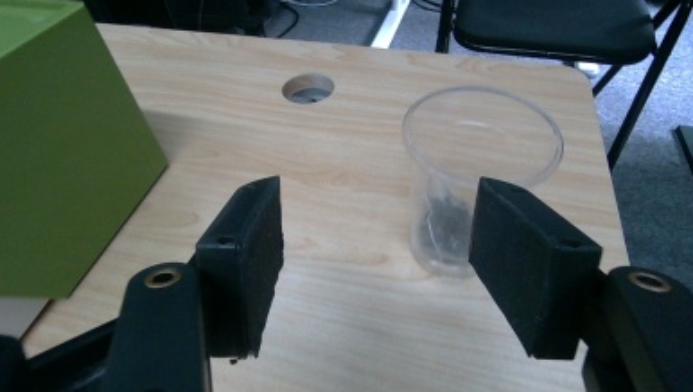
I want the one farther from the camera, the black folding chair at (552,17) or pixel (376,112). Format: JSON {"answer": "black folding chair at (552,17)"}
whether pixel (406,108) is farther from the viewer than the green box lid at (40,144)
Format: JSON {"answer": true}
0.74 m: is pixel (350,29) farther than that from the camera? Format: JSON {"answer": true}
Is the separation between pixel (349,191) and the camera under 0.1 m? Format: JSON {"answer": false}
